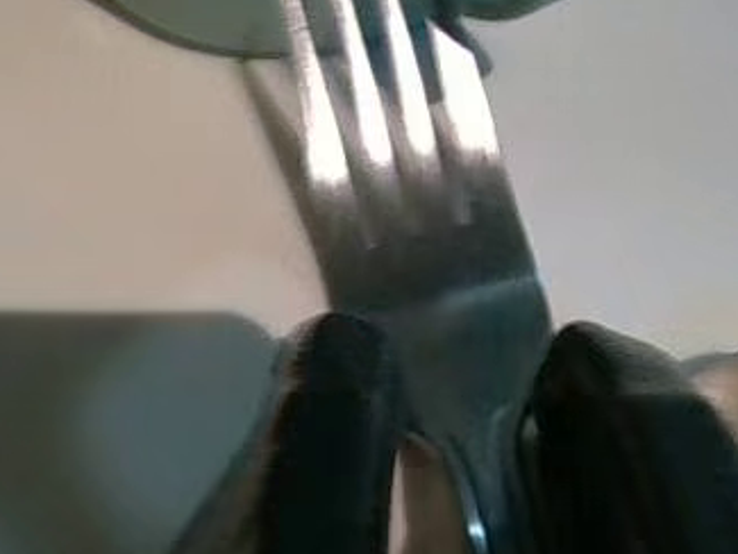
Of the spot at (130,262) and the spot at (673,477), the one farther from the camera is the spot at (130,262).
Relative to the camera, the spot at (194,60) sits at a depth of 15.8 centimetres.
Depth-wise, of the spot at (137,264) and the spot at (96,64), the nearer is the spot at (137,264).
In camera coordinates, the spot at (493,500) has a depth of 10.2 centimetres.
From the lens, the spot at (60,509) is about 11.9 centimetres away.
distance from the spot at (493,500) to the spot at (60,509) is roughly 5.6 centimetres
